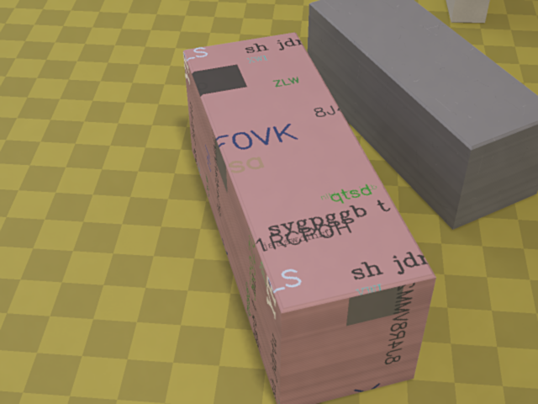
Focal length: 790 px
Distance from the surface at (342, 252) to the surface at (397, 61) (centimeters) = 10 cm
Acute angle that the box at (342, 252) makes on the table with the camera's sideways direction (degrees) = 74°
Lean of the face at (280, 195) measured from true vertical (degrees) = 90°
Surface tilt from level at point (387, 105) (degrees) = 90°
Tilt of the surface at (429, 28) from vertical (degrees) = 90°
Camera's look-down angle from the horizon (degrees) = 44°
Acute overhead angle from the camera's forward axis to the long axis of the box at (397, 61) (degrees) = 28°
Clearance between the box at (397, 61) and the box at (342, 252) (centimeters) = 2 cm
